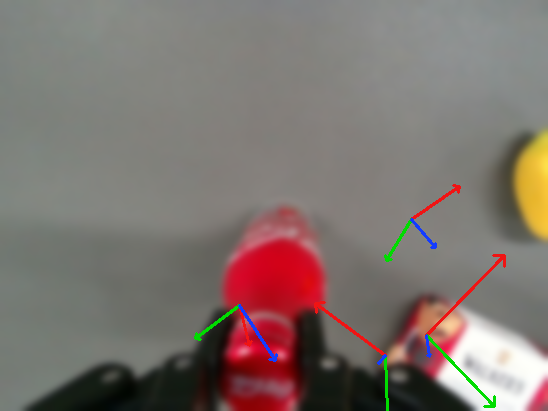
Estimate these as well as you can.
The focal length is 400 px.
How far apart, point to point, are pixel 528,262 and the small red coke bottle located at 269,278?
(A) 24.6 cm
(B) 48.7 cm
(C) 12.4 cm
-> A
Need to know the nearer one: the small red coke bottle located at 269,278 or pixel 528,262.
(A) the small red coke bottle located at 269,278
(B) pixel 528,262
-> A
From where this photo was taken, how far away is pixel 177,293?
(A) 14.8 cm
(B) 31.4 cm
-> B
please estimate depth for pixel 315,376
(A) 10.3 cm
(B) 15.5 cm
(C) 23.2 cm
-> A
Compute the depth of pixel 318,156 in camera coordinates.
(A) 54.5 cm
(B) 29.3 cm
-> B
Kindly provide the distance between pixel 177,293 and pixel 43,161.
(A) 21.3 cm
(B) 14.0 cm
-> B
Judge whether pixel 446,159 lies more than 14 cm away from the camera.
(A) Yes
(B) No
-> A
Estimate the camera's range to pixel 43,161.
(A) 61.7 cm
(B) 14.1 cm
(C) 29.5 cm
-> C
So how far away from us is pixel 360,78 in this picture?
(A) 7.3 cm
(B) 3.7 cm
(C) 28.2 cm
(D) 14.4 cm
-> C
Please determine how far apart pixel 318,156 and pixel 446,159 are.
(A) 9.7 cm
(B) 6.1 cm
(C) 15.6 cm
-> A
